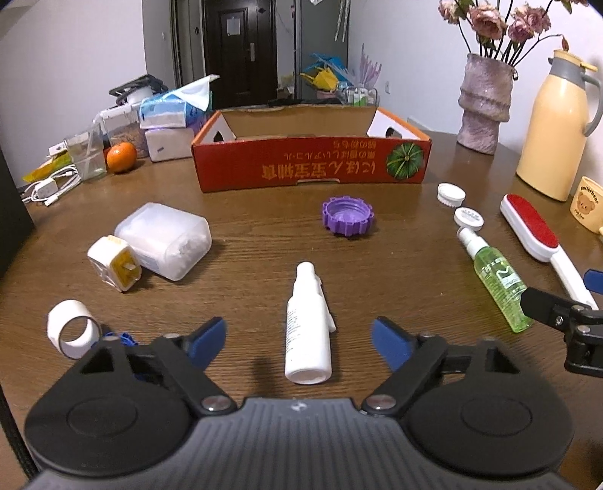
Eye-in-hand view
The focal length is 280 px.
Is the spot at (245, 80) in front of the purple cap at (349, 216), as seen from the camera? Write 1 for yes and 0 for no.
0

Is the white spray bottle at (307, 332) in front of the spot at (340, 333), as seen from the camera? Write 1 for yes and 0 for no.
1

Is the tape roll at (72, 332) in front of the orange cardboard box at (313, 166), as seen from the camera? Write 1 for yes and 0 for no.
1

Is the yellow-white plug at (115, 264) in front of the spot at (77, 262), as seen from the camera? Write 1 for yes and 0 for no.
1

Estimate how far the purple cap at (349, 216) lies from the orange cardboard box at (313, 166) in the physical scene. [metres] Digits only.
0.101

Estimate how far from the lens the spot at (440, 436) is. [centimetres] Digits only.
4.4

